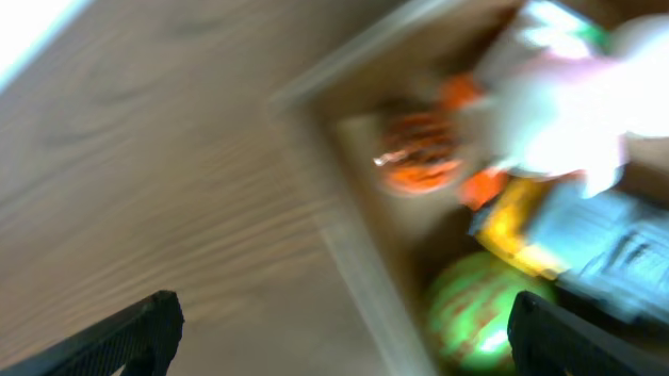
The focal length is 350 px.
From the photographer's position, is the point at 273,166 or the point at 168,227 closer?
the point at 273,166

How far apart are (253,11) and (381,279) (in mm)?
257

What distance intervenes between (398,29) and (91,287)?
0.417 metres

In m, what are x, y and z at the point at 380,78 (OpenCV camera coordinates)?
(0.036, -0.085, 0.269)

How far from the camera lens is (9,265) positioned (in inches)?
17.39

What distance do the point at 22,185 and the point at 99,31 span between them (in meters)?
0.219

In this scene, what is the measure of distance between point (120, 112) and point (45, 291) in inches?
9.59

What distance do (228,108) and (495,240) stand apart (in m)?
0.249

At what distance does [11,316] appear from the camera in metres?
0.441

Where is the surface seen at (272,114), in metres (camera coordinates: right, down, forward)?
(-0.054, -0.064, 0.303)

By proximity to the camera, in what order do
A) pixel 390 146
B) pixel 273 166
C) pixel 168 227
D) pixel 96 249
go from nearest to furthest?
1. pixel 390 146
2. pixel 273 166
3. pixel 168 227
4. pixel 96 249

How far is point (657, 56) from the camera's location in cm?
14.0

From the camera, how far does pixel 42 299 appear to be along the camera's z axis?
1.376 ft

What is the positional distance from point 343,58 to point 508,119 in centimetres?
15.5

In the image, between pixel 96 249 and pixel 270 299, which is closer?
pixel 270 299

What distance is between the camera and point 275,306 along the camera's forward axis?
30.4 cm

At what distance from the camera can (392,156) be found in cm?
23.4

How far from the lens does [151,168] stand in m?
0.353

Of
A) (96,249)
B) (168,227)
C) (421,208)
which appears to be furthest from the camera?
(96,249)

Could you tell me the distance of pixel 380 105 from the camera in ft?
0.880

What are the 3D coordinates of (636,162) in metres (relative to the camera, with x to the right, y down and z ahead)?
(0.187, -0.016, 0.210)

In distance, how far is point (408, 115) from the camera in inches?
9.43

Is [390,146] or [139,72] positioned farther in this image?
[139,72]
